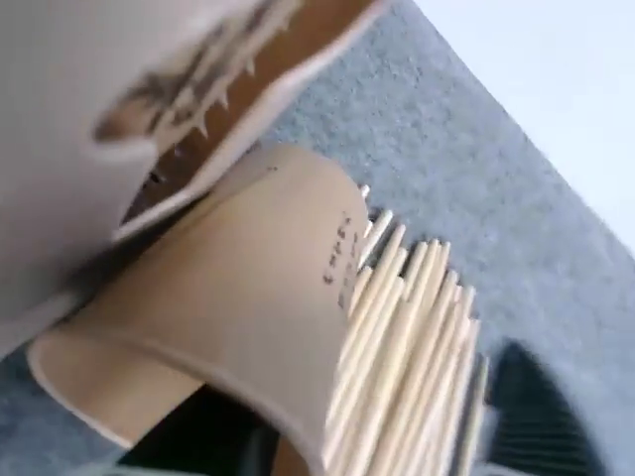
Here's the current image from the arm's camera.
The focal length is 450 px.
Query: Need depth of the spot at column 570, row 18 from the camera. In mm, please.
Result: 282 mm
